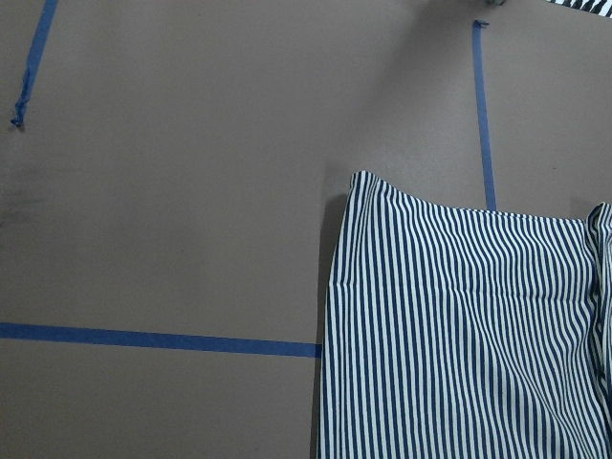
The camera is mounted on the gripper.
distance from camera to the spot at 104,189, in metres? 0.334 metres
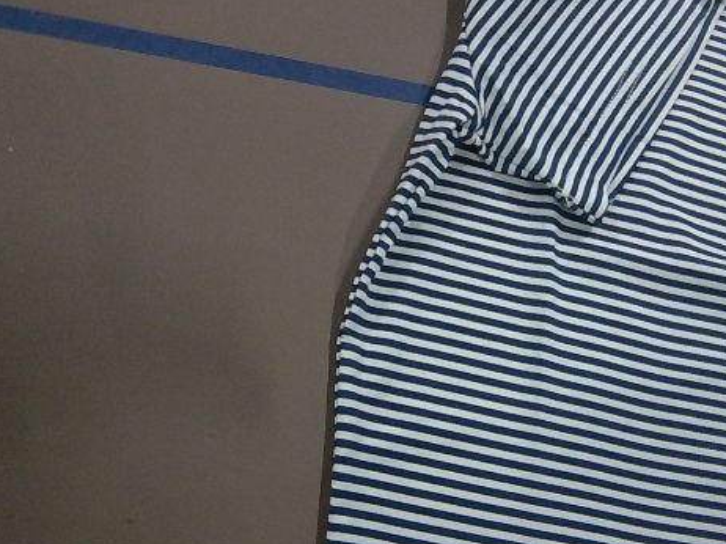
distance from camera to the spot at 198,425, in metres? 0.279 metres
